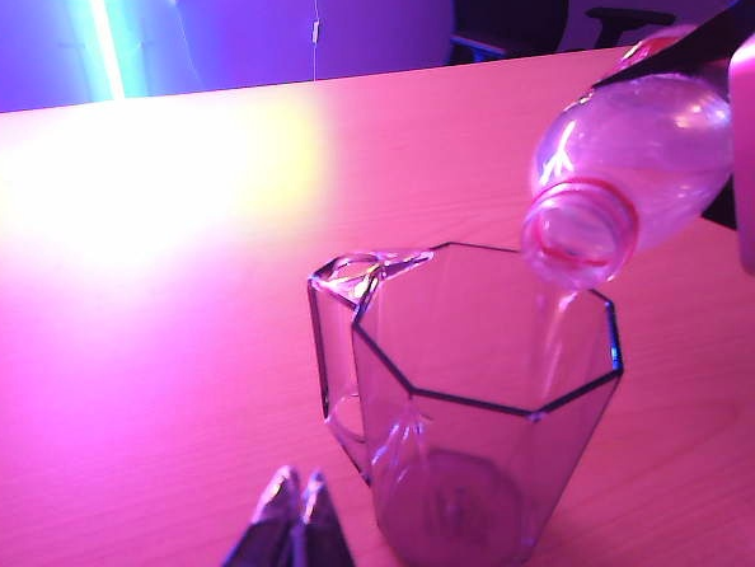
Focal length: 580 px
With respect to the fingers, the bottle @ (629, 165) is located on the right.
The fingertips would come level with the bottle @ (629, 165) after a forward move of 10.9 cm.
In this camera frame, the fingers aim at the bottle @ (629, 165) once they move up.
